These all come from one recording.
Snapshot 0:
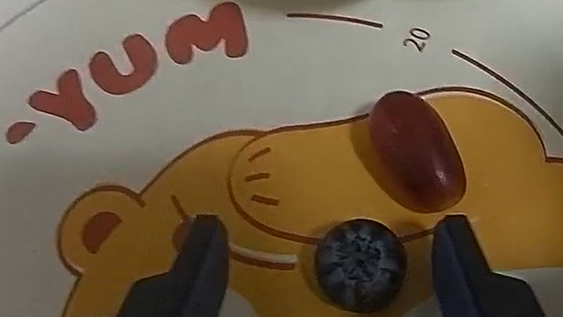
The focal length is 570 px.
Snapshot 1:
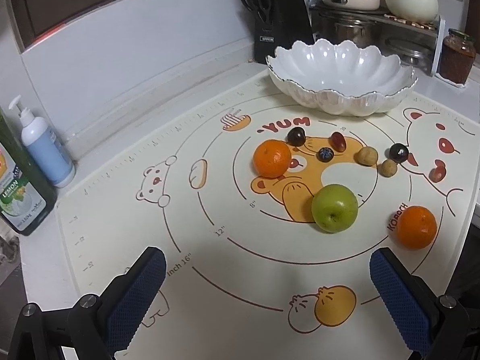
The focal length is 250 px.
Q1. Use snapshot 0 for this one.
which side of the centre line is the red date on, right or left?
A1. right

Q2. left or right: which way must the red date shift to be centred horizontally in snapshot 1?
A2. left

